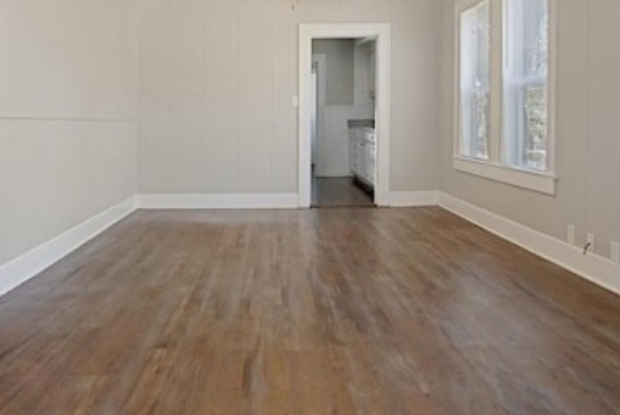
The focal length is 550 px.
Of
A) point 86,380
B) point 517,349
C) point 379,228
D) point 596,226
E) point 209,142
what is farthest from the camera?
point 209,142

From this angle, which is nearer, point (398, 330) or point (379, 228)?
point (398, 330)

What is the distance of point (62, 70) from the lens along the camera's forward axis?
391 cm

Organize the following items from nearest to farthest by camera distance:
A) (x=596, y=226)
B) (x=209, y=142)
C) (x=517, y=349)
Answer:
1. (x=517, y=349)
2. (x=596, y=226)
3. (x=209, y=142)

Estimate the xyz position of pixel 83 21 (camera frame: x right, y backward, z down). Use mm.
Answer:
(-1927, -4322, -1573)

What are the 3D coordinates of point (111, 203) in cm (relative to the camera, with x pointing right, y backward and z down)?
(-204, -544, -4)

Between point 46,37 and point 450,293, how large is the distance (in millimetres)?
3155

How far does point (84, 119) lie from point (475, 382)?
3.69 m

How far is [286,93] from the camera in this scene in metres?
6.48

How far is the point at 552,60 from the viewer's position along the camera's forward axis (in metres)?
4.05

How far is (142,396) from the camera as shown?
6.69 ft

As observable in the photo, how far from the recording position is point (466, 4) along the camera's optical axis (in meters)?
5.67

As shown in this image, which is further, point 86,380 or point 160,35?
point 160,35

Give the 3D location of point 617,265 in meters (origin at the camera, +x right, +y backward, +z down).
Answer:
(1.78, -3.44, 0.31)

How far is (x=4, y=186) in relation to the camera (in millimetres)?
3079

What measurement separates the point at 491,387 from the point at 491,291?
51.1 inches

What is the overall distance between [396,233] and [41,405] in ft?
12.1

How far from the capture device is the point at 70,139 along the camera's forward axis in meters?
4.19

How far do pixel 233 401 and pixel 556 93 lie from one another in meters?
3.23

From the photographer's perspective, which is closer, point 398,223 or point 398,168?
point 398,223

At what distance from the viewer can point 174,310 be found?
2.97 m

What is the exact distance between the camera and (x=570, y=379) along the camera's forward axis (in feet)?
7.64

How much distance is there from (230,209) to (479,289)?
3.63 meters
